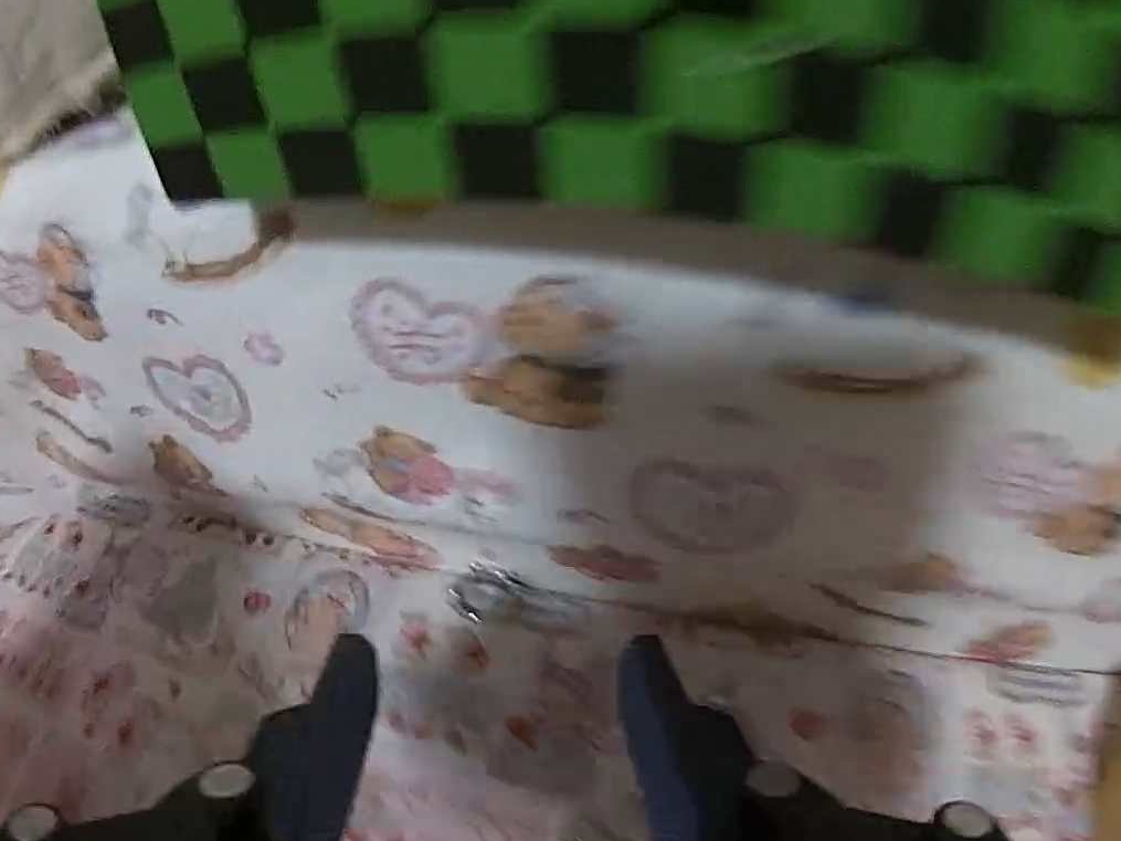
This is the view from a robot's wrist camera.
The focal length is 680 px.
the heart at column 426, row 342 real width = 3 cm
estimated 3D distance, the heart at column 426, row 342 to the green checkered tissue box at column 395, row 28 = 7 cm
